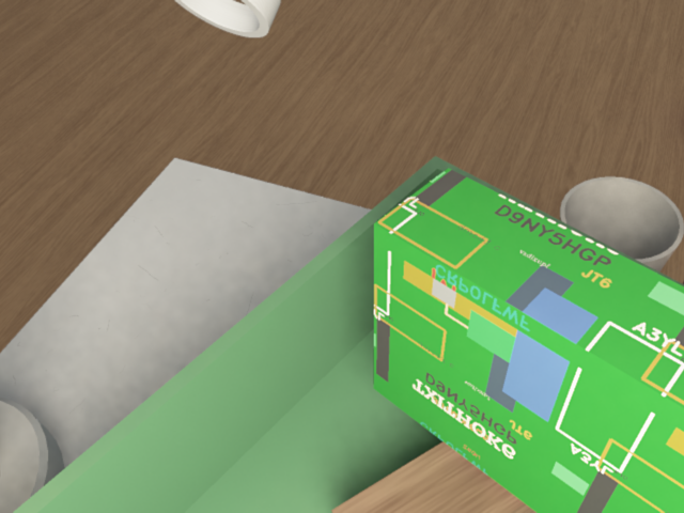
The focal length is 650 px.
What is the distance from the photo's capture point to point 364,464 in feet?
1.49

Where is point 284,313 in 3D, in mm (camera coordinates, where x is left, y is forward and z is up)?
(36, 413, -36)

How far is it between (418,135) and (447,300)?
69.71 inches

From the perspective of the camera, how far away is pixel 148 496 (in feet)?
1.31

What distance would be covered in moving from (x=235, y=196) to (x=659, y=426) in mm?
466

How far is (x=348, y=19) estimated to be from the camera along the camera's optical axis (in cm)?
251.6

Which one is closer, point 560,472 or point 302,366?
point 560,472

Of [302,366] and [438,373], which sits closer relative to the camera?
[438,373]

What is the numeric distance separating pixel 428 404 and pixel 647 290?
0.504ft

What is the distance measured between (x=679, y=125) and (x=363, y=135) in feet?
3.19

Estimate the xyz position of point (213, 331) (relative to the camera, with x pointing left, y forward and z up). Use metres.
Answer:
(0.106, 0.541, -0.062)

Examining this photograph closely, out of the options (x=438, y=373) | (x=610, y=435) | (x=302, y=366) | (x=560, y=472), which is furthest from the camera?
(x=302, y=366)

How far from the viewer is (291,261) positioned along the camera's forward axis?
58.3 cm

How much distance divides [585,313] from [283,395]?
0.25 m

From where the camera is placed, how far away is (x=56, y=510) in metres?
0.34

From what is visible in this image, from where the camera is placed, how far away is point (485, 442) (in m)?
0.37

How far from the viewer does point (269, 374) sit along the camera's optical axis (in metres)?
0.44

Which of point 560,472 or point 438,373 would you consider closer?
point 560,472

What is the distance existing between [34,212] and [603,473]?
1.96 metres

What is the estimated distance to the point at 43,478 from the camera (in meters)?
0.44

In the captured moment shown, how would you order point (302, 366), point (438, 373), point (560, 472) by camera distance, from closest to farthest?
point (560, 472) → point (438, 373) → point (302, 366)

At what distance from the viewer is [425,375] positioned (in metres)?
0.38

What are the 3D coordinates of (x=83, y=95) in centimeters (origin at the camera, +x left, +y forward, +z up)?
(90.7, 232.7, 56.6)
